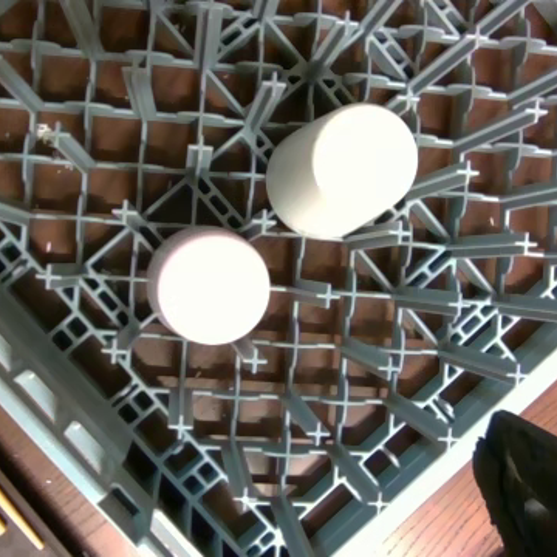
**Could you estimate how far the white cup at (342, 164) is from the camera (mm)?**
258 millimetres from the camera.

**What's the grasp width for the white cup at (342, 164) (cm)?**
About 6.1 centimetres across.

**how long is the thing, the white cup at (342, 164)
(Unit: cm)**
close to 9.0 centimetres

